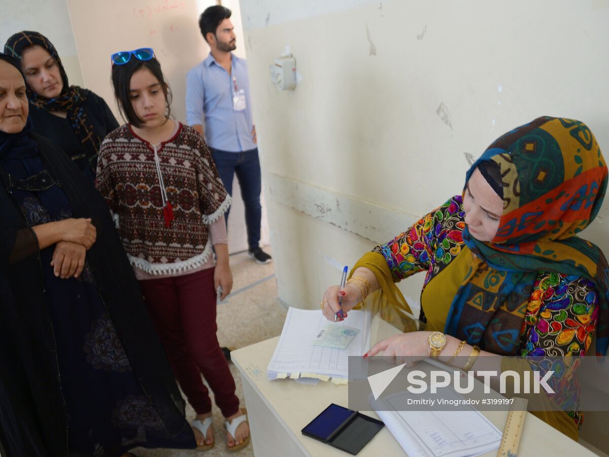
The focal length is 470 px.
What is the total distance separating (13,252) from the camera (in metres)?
1.40

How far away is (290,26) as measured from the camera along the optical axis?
7.00 ft

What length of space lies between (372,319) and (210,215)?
75 centimetres

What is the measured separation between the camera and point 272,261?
12.1 ft

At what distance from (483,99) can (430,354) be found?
760 mm

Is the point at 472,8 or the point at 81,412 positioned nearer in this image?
the point at 472,8

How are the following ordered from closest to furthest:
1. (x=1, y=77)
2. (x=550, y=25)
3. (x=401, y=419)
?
(x=401, y=419)
(x=550, y=25)
(x=1, y=77)

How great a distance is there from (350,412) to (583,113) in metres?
0.90

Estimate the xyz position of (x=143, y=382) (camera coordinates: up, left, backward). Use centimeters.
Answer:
(-56, 58, -173)

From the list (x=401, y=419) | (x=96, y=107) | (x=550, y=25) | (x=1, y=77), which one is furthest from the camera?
(x=96, y=107)

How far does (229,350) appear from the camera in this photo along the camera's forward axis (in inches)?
101

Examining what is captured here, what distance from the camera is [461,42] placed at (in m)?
1.37

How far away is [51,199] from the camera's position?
151cm

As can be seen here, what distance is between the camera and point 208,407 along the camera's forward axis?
2.01m

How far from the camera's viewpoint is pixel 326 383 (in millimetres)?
1082

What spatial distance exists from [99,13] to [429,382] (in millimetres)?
3175

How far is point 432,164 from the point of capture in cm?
159

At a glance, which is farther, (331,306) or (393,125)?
(393,125)

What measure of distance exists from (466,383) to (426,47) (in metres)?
1.03

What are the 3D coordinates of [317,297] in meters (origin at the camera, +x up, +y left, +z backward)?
(-0.39, -0.07, -2.62)

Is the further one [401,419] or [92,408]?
[92,408]

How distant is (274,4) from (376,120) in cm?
86

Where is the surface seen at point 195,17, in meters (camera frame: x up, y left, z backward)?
(1.51, 0.78, -3.41)
